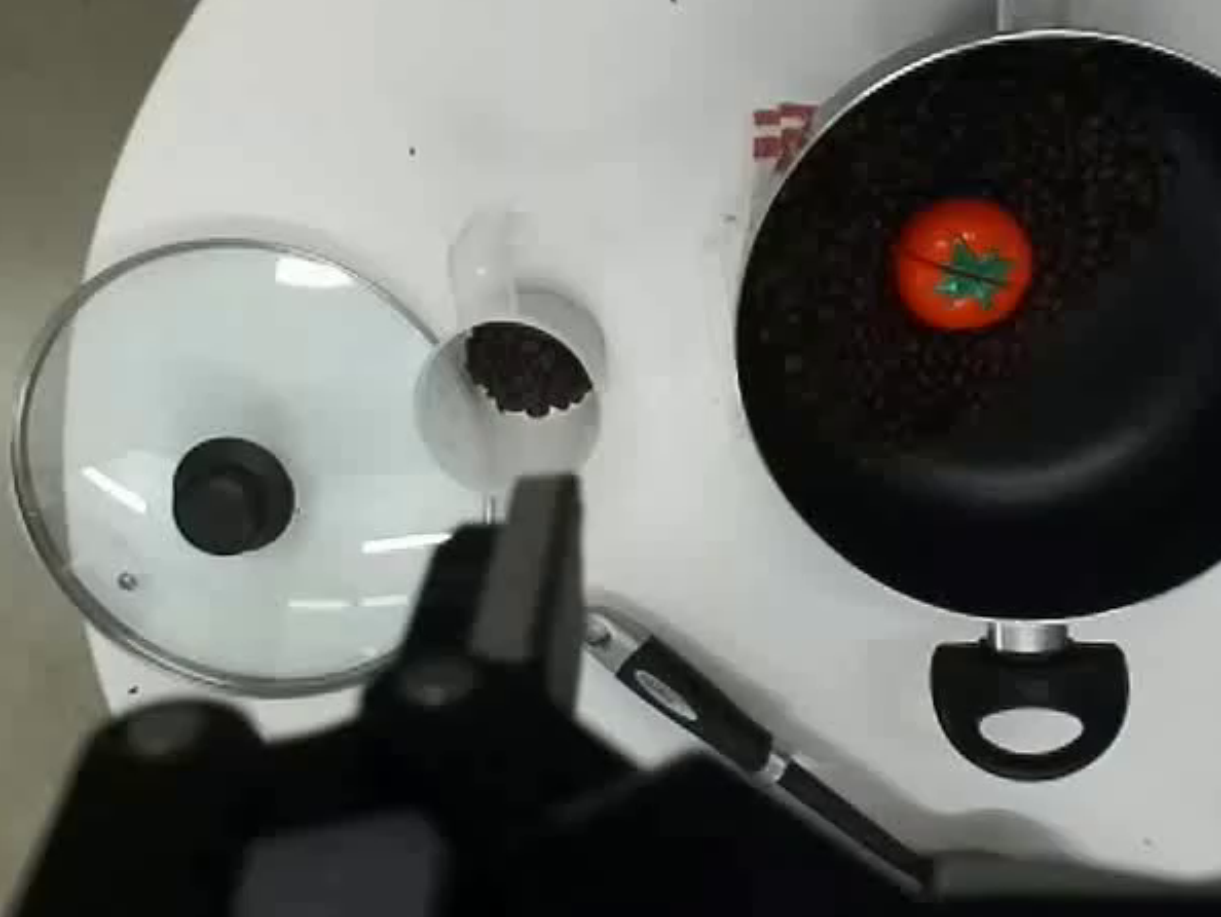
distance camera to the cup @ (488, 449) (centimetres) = 70.4
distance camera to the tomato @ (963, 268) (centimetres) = 68.7
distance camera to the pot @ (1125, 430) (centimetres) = 69.5
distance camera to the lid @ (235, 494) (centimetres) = 71.3
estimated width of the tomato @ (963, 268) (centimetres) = 6.4
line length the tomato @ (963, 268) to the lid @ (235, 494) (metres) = 0.356
